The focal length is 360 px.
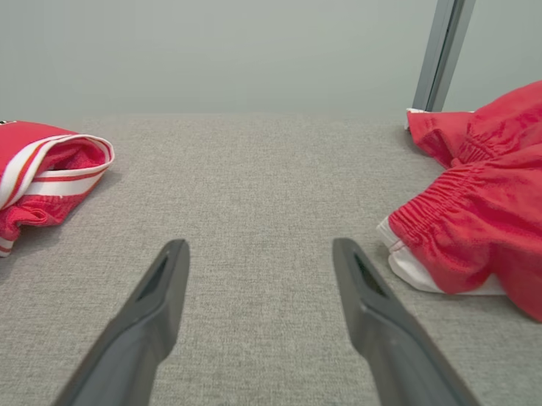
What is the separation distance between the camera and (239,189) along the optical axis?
0.274m

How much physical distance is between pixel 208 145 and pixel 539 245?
10.65 inches

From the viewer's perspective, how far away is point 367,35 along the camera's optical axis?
645 mm

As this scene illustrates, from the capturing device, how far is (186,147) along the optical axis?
340 mm

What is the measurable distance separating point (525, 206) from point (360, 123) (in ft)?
0.807

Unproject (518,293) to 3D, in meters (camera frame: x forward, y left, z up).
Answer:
(0.173, -0.122, -0.044)

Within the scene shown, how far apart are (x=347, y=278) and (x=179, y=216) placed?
178 millimetres

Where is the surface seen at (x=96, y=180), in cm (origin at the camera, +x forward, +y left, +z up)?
(27.4, 13.3, 1.7)

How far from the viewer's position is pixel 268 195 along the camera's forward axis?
26.7cm

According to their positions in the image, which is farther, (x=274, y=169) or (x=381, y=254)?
(x=274, y=169)

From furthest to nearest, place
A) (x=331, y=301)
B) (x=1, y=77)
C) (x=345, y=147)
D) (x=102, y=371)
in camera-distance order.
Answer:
(x=1, y=77) > (x=345, y=147) > (x=331, y=301) > (x=102, y=371)

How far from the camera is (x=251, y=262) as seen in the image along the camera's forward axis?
0.212 m

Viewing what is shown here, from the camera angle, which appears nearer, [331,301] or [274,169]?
[331,301]

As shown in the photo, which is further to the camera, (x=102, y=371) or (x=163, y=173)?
(x=163, y=173)

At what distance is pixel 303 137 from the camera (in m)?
0.358

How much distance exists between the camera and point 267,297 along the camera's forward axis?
192mm

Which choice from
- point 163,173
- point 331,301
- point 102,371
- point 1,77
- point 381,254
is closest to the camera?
point 102,371

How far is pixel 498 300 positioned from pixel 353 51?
57.2 centimetres

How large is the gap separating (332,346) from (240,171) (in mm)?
167

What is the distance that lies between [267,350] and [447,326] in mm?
92

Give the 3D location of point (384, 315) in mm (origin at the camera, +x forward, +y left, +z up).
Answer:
(75, -24, -24)

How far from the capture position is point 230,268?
0.208m

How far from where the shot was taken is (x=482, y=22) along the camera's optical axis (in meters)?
0.637
